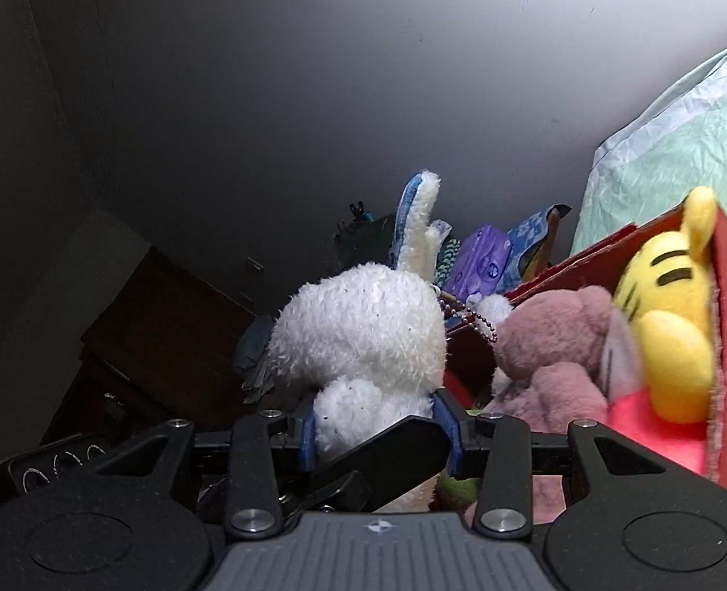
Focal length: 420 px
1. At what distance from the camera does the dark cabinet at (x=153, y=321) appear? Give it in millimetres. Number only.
2425
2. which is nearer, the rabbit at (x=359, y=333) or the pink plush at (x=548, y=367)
rabbit
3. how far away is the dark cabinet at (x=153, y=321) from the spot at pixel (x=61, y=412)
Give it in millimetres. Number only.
890
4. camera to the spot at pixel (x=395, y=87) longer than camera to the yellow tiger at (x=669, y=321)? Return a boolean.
true
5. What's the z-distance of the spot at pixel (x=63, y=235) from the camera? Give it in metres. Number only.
2.221
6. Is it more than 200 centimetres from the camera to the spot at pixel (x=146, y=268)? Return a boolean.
true
